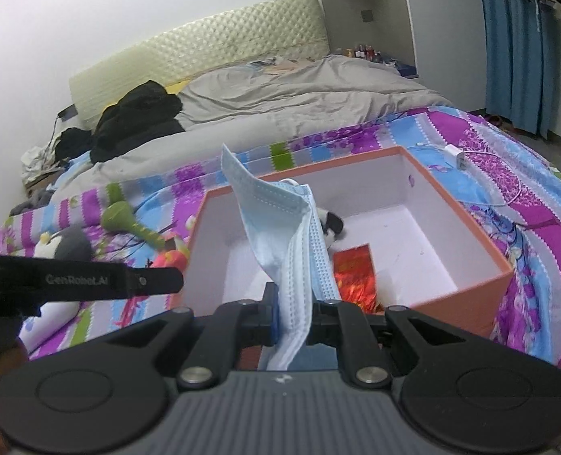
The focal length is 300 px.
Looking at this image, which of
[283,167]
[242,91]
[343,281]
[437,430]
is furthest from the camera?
[242,91]

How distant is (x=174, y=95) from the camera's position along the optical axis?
3.626 ft

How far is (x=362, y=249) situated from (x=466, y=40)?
2.125 meters

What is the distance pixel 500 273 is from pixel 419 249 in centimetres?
18.7

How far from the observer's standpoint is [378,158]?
46.5 centimetres

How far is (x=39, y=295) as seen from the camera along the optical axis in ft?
0.307

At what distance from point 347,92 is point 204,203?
2.069 ft

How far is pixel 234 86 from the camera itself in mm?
1092

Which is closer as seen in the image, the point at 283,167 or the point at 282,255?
the point at 282,255

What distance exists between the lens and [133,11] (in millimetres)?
1452

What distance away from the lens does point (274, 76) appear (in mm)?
1123

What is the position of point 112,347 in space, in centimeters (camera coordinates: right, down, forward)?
(-4.5, 3.2, 6.6)

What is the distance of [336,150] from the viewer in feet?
2.324

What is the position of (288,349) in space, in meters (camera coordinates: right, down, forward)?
(0.003, 0.044, 0.102)

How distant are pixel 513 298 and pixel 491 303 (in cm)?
7.1

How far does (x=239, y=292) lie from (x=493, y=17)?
2.406 m

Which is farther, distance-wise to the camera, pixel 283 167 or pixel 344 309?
pixel 283 167

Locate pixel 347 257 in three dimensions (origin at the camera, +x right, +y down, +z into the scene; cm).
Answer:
(7.9, 3.5, 34.5)

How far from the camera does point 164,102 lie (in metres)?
1.092

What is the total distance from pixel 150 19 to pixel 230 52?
63.4cm

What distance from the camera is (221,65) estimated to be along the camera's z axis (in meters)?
1.736

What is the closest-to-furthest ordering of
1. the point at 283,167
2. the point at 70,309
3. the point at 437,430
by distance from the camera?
the point at 437,430, the point at 70,309, the point at 283,167

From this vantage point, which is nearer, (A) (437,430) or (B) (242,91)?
(A) (437,430)
